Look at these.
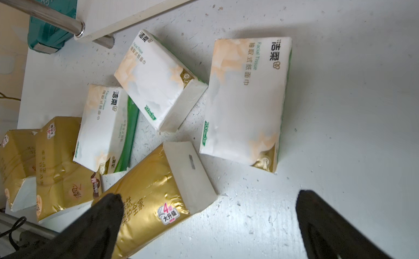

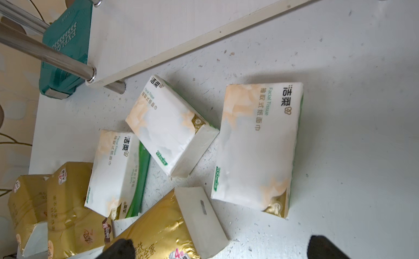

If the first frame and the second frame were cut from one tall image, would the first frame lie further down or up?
down
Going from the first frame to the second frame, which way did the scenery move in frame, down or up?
down
